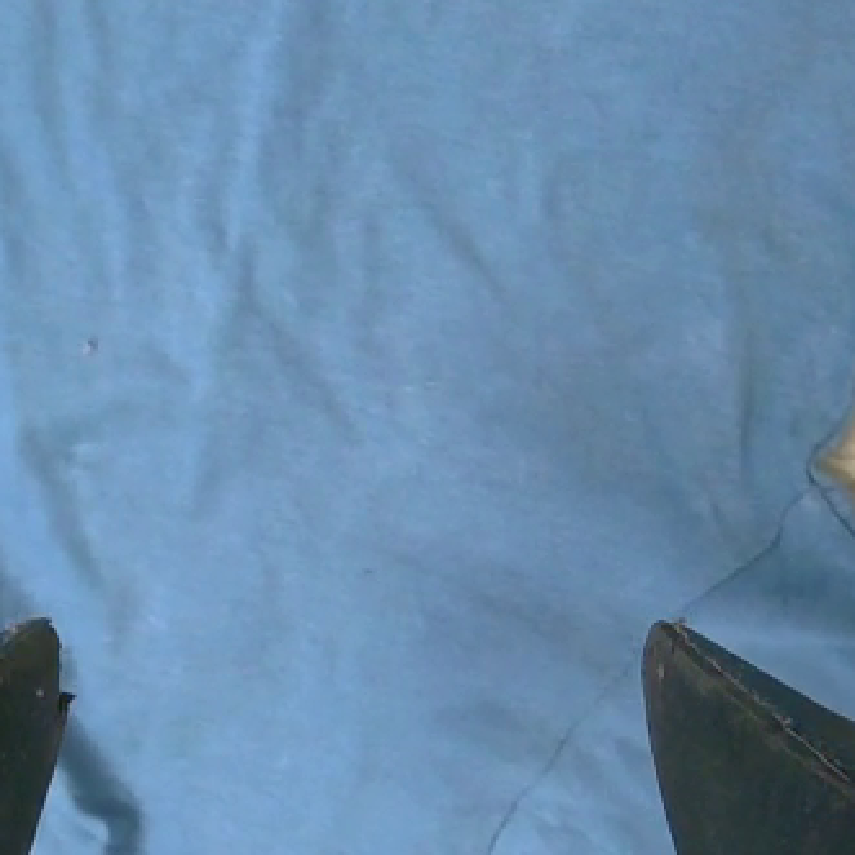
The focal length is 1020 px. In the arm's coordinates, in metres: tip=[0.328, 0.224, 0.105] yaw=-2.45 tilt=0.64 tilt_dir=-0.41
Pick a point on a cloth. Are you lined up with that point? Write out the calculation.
Cloth: at (352, 311)
Where the gripper would land if it went straight down: (491, 495)
Offset right in the image: about -0.032 m
Offset up in the image: about 0.040 m
Image right, in the arm's axes = (cos(yaw), sin(yaw)) = (cos(-2.45), sin(-2.45)) = (-0.770, -0.638)
Image up, in the arm's axes = (-sin(yaw), cos(yaw)) = (0.638, -0.770)
Move = offset right * image right + offset up * image up = -0.032 * (-0.770, -0.638) + 0.040 * (0.638, -0.770) = (0.050, -0.010) m
Target = tip + move = (0.328, 0.224) + (0.050, -0.010) = (0.378, 0.214) m
Length of the move = sqrt(0.050^2 + (-0.010)^2) = 0.051 m
Lined up (within 0.02 m)? 0.051 >= 0.02, so no
